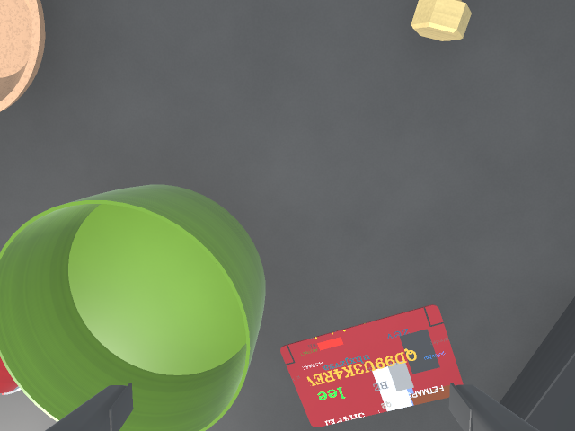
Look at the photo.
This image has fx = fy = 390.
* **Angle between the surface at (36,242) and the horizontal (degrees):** 88
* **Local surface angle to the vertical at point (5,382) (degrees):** 4
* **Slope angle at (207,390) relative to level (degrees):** 87
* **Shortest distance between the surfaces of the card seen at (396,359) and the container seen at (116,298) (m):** 0.017
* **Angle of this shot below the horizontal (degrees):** 75
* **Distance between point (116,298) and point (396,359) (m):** 0.153
